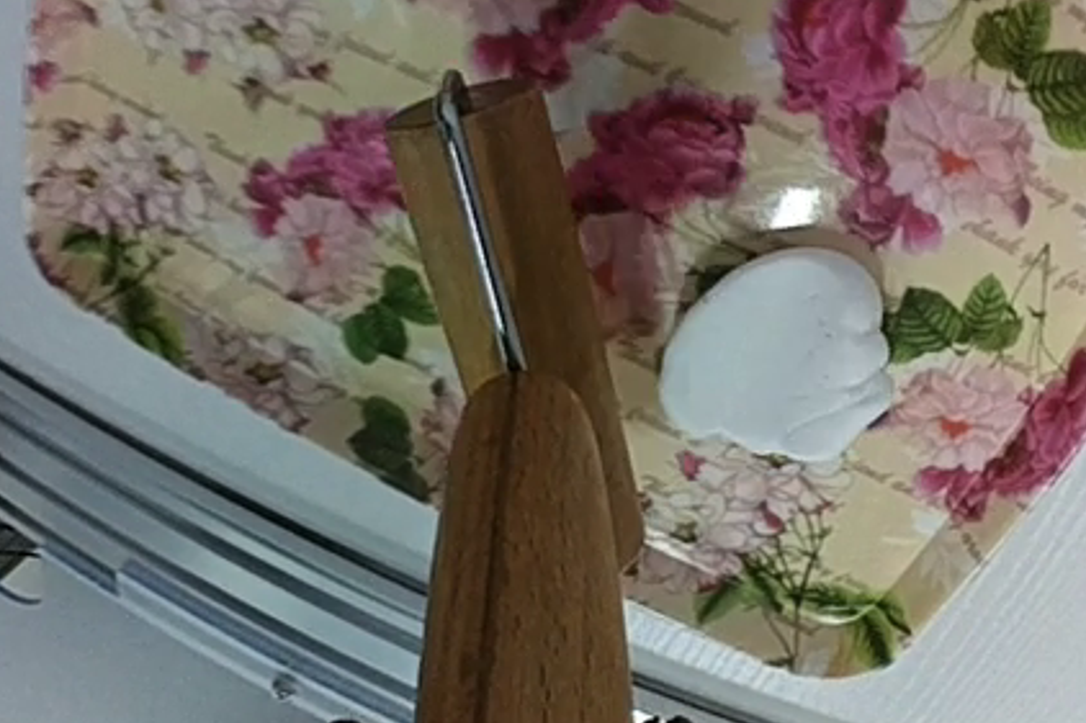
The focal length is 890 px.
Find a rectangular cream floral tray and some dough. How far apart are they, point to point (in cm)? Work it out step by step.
Rectangular cream floral tray: pixel (235, 27), depth ≈ 21.6 cm
Dough: pixel (778, 353), depth ≈ 19.8 cm
Offset across the image ≈ 15.8 cm
Depth offset = 21.6 - 19.8 = 1.8 cm
Distance = √(offset across the image² + depth offset²) = √(15.8² + 1.8²) = 15.9 cm
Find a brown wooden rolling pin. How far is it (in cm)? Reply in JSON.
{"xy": [557, 286], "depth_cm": 15.6}
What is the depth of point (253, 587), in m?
0.305
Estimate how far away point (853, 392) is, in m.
0.198
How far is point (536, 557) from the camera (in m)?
0.108
